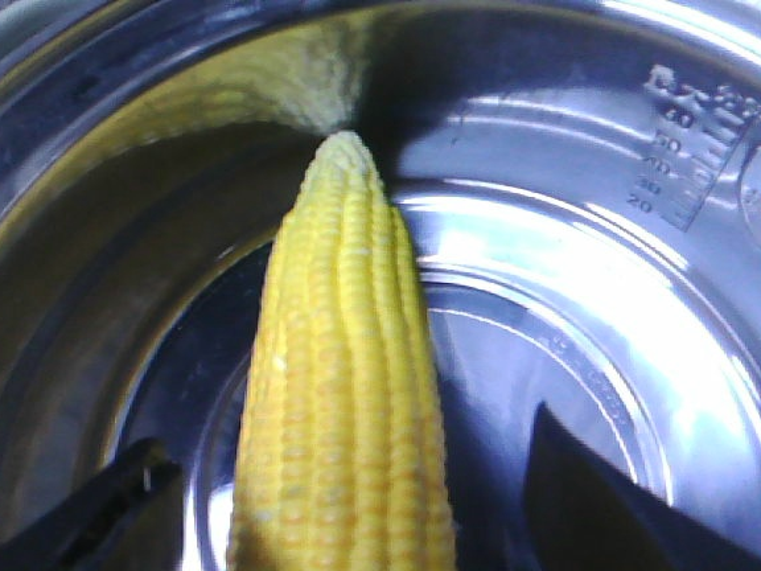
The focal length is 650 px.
The corn @ (x=342, y=542) appears at a camera distance of 6.1 inches.
To center the corn @ (x=342, y=542) on the tool axis, the gripper moves 0.1 inches to the left and 1.4 inches down.
